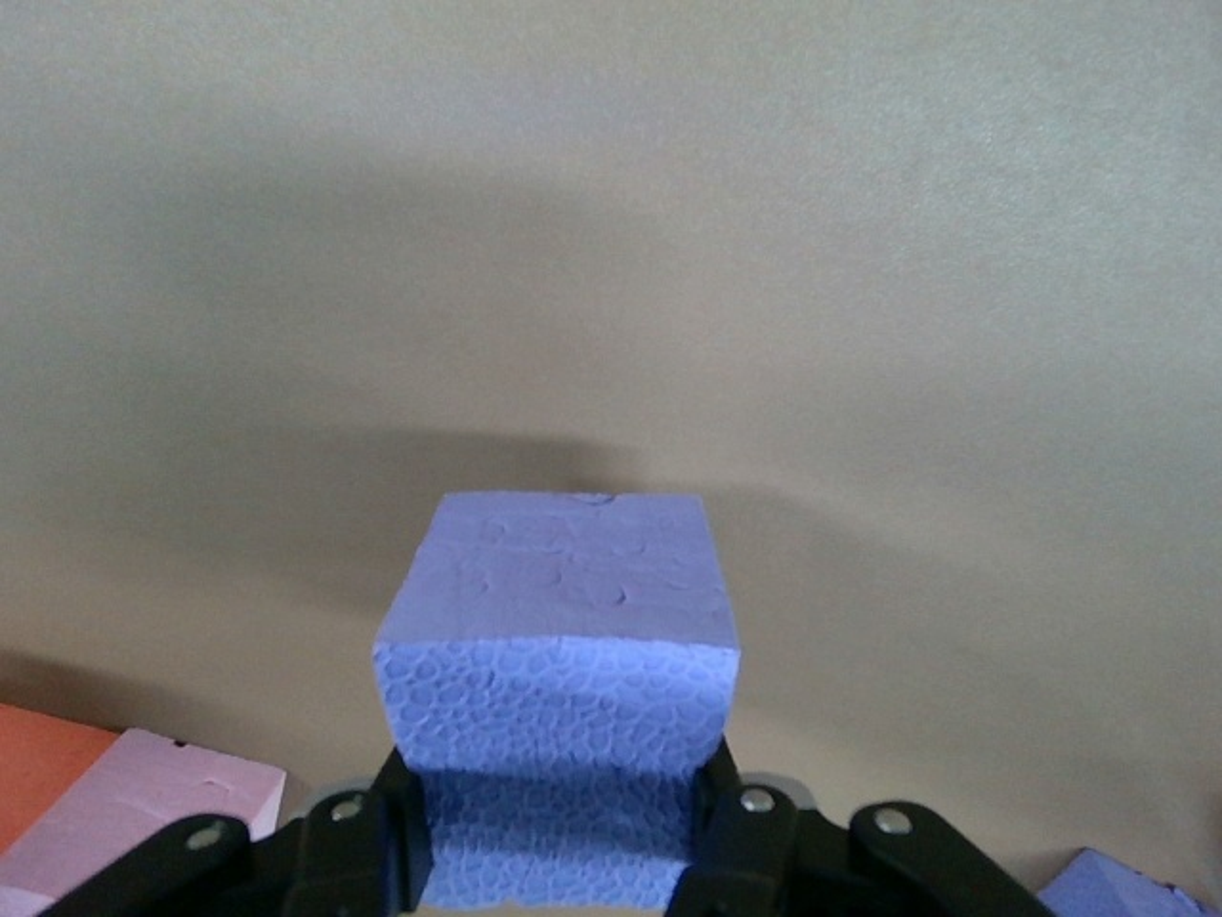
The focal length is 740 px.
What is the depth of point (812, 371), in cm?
20.6
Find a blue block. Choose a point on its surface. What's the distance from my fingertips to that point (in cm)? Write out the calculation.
Where the fingertips would meet: at (566, 730), depth ≈ 16.4 cm
Blue block: at (558, 644), depth ≈ 11.4 cm
Ahead = object depth − fingertip depth = 11.4 − 16.4 = -5.0 cm
Right of the fingertips ≈ 0.2 cm
Down from the fingertips ≈ -3.1 cm
Straight-line distance = √(ahead² + right² + down²) = √((-5.0)² + 0.2² + (-3.1)²) = 5.9 cm
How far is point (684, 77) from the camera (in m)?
0.18
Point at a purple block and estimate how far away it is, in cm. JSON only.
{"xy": [1096, 887], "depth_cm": 25.6}
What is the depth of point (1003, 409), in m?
0.21
